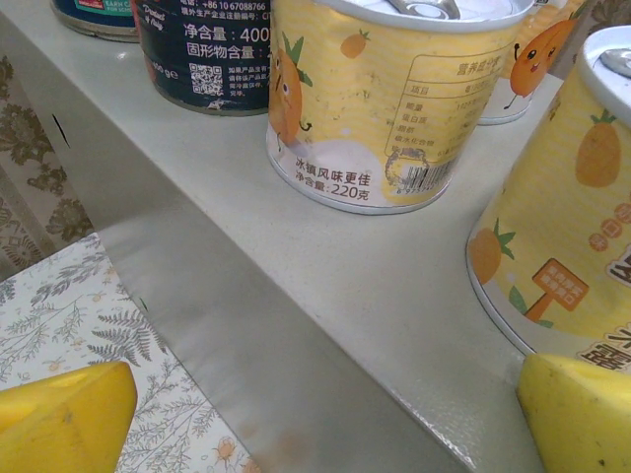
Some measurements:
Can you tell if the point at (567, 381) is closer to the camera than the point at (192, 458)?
Yes.
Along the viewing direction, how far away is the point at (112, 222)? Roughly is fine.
0.27 m.
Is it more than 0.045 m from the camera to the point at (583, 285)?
Yes.
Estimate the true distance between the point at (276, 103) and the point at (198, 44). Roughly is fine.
0.04 m.
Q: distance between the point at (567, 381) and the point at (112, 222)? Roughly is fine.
0.28 m.
